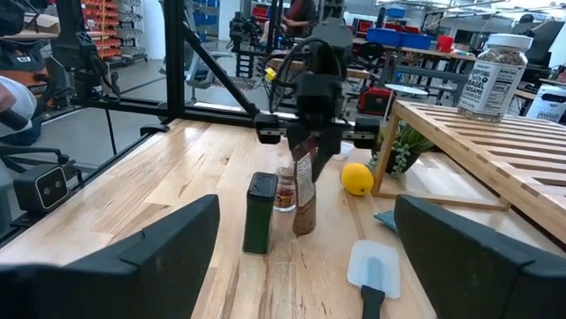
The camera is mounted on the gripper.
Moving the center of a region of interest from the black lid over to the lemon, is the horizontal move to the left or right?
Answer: right
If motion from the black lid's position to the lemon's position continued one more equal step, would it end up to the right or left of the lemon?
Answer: right
